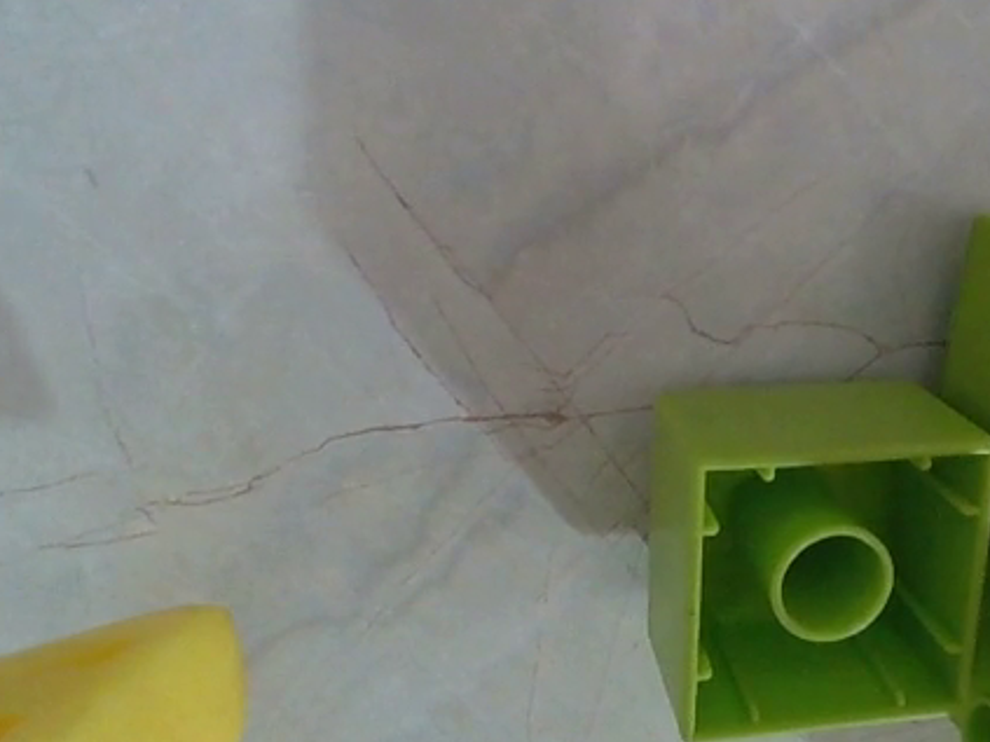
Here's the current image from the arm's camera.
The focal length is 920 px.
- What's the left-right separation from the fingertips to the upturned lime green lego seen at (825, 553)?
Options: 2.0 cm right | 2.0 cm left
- 2.0 cm right
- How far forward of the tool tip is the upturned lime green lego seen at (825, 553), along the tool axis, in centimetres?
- 0.9 cm
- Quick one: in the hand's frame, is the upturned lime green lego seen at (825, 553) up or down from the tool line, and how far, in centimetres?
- 0.5 cm up
